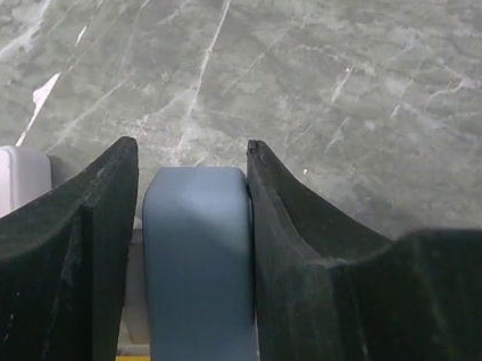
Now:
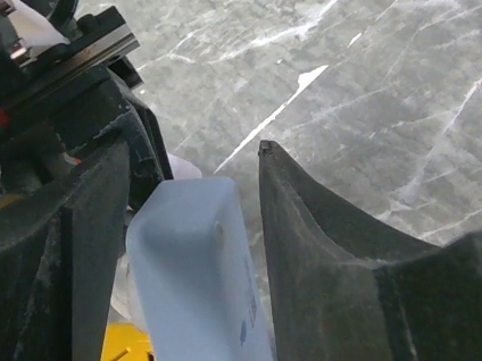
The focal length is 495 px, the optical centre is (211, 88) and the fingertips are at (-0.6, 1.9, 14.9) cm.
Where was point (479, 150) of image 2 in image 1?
[226, 124]
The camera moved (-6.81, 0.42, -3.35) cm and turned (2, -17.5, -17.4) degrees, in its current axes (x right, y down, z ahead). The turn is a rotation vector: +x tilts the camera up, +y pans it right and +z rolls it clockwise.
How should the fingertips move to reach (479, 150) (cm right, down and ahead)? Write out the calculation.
Same point in image 1: (226, 124)
Lens distortion: small
Without the rotation = (226, 124) rotated by (-2, 17.5, 17.4) degrees = (366, 171)
Parallax in x = 366 - 479 = -113 px
Pixels from centre = 366 - 211 = 155 px
Depth = (focal length * move right - pixels from centre * move ahead) / parallax = (495 * (-6.81) - 155 * (-3.35)) / (-113) = (-3370.95 - (-519.25)) / (-113) = -2851.7 / (-113) = 25.2 cm
Right of the camera: about 13.8 cm
Down from the camera: about 3.2 cm
Offset = (right, down, depth) - fingertips = (13.8, 3.2, 25.2) - (-0.6, 1.9, 14.9) = (14.4, 1.3, 10.3) cm
Would the fingertips close on that exact spot? no
